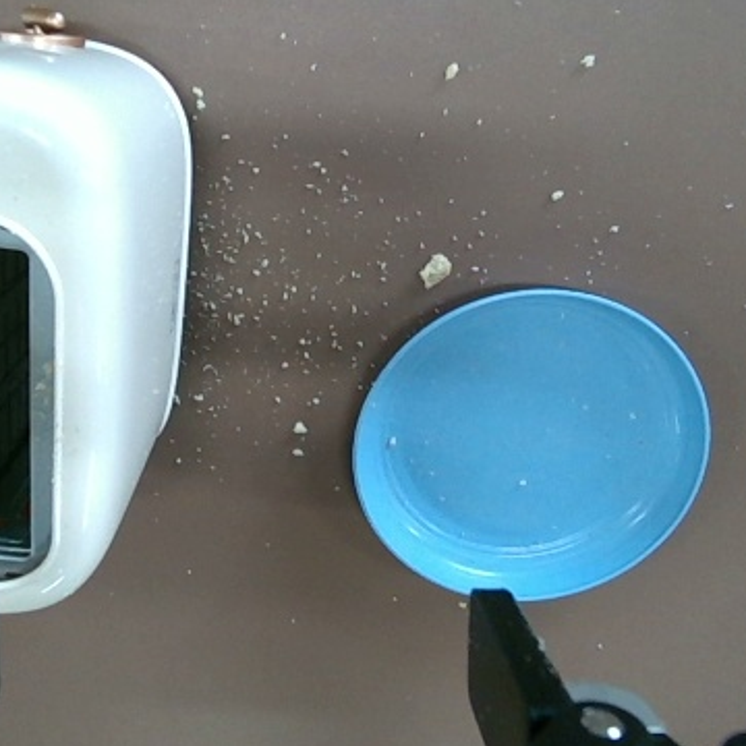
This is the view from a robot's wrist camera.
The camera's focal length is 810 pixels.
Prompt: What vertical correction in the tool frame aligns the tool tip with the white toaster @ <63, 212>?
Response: up by 3.3 inches

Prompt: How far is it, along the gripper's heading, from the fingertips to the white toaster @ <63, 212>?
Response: around 4.5 inches

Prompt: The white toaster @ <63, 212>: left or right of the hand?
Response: left

